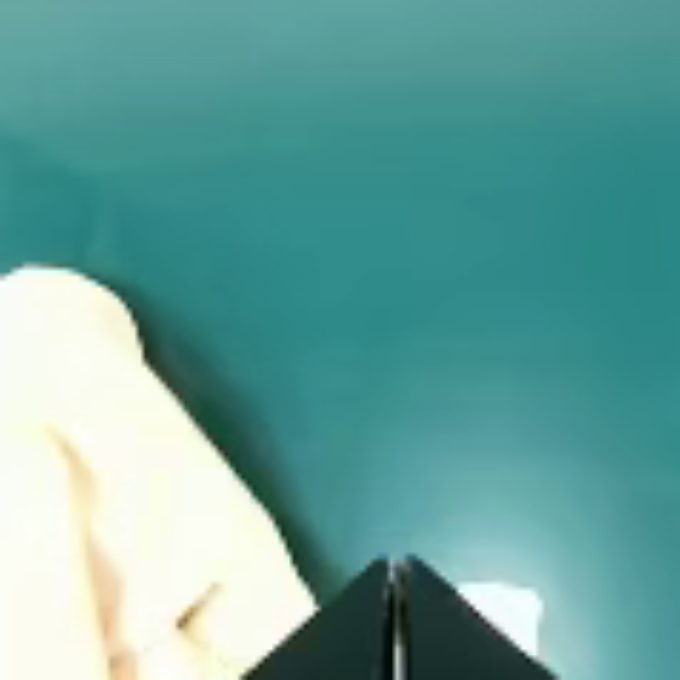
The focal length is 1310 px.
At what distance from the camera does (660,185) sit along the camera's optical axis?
1.822 feet

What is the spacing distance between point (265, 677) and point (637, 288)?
444mm

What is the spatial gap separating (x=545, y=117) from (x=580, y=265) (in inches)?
2.84

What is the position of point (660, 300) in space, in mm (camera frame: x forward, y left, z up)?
(543, -132, 16)

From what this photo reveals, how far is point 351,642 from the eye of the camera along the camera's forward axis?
0.136 m

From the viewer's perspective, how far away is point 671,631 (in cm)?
50.4

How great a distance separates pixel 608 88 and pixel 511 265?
8.8 centimetres

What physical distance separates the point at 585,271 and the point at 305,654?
443 millimetres

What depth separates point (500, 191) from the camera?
58.4 cm

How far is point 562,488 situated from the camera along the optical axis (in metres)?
0.535

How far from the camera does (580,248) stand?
0.562 m

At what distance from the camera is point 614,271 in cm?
55.3

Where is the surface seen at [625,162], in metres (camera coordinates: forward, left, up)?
(0.564, -0.122, 0.075)

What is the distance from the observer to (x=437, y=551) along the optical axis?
551mm

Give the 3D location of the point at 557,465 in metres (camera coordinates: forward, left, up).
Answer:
(0.538, -0.089, -0.052)

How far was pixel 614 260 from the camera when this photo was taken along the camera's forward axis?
1.820 ft
